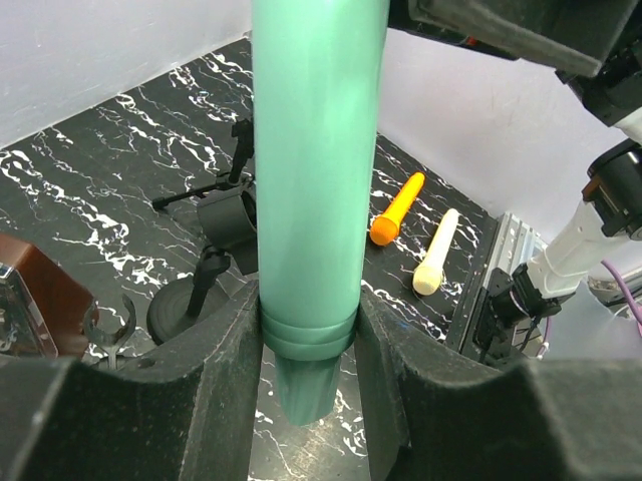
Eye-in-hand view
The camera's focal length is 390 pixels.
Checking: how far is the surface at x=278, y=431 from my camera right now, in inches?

19.1 in

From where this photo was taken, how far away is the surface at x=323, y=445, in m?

0.495 m

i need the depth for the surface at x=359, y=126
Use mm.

98 mm

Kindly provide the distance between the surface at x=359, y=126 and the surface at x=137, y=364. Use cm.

7.2 cm

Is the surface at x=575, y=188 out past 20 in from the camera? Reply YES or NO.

YES

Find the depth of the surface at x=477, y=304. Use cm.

73.1 cm

